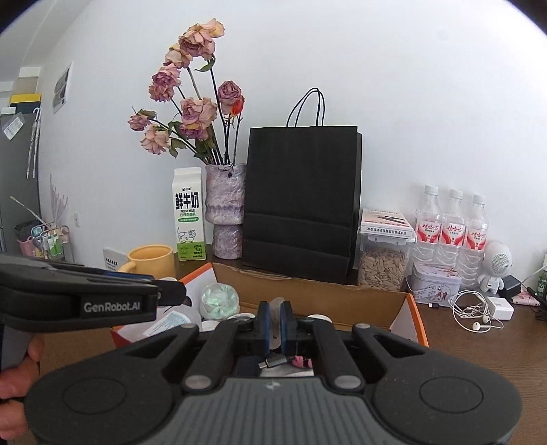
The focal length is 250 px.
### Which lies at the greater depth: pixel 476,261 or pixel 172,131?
pixel 172,131

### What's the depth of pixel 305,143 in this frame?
499mm

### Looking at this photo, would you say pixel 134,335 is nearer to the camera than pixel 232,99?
yes

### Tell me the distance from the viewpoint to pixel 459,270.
462mm

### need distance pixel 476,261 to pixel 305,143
467mm

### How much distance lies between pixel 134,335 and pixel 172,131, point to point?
503mm

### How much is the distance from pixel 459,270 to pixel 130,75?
1391mm

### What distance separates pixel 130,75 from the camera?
808mm

